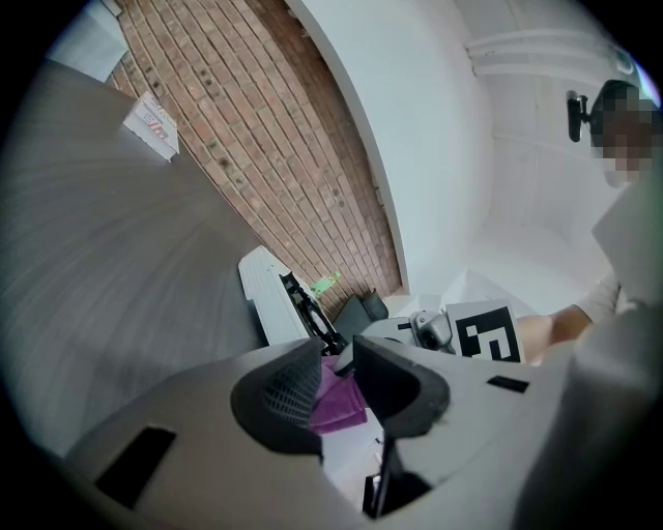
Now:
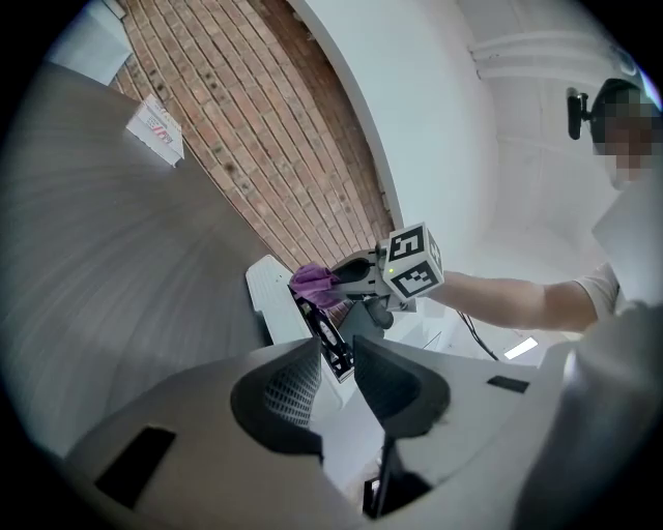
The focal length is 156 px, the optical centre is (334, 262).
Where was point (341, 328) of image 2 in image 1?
[336, 323]
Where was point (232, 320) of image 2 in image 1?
[223, 307]
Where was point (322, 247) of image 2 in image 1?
[316, 242]
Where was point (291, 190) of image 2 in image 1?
[285, 185]
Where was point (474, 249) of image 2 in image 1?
[469, 245]
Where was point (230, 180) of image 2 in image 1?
[224, 175]
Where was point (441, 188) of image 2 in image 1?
[435, 183]
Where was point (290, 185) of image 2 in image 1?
[284, 180]
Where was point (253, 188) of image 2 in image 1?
[247, 183]
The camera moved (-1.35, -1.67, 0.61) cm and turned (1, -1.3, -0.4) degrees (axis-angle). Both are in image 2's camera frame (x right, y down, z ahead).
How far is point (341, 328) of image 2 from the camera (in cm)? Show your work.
Same point in image 1: (336, 323)
Lens distortion: small
Corrected for the turn = (336, 323) rotated by (-1, 1.3, 0.4) degrees = (339, 326)
Parallax in x = 339 - 341 = -2 px, too small to triangulate
Depth: about 103.1 cm
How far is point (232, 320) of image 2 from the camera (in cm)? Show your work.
Same point in image 1: (223, 307)
Lens distortion: too large to triangulate
Depth: about 21.7 cm
